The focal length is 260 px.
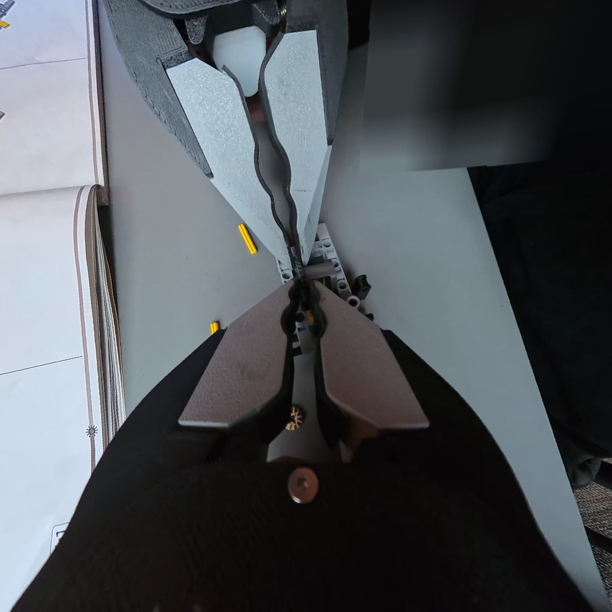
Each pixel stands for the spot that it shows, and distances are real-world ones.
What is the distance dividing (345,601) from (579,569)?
20.1 centimetres

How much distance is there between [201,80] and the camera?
0.344 feet

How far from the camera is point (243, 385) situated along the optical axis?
0.07 meters

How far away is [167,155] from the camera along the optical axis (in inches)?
7.74

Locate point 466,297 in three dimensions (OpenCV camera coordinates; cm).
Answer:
(11.1, -0.6, 17.9)

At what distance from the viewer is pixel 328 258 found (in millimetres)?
168

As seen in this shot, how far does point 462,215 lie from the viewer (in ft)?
0.64

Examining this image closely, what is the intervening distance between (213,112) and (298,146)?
0.04 metres

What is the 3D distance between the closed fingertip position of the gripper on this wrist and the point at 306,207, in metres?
0.04

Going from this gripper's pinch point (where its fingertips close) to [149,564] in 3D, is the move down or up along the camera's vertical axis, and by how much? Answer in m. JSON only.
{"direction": "down", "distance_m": 0.056}

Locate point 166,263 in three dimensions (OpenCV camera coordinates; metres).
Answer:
(-0.095, -0.029, 0.175)

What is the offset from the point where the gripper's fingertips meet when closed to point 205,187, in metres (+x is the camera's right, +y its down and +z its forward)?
(-0.075, -0.073, 0.039)

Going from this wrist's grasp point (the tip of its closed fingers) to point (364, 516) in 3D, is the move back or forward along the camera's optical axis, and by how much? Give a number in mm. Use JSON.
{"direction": "back", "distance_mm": 106}

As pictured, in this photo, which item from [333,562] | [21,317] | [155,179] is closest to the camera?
[333,562]

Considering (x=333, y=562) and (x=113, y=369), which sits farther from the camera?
(x=113, y=369)

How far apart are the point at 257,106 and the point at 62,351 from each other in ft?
0.60

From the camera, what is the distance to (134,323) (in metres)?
0.16

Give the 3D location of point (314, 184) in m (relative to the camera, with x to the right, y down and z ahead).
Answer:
(0.004, -0.062, 0.131)

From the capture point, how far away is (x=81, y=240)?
15.5cm

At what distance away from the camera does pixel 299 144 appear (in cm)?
12.2

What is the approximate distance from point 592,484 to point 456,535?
123.9cm

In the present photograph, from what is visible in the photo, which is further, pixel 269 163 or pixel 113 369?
pixel 269 163

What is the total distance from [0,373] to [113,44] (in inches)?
10.93

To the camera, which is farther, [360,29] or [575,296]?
[360,29]

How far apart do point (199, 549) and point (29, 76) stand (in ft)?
1.13

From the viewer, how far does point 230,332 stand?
9.4 cm

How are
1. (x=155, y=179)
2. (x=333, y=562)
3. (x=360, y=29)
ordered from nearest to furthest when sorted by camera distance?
(x=333, y=562)
(x=155, y=179)
(x=360, y=29)
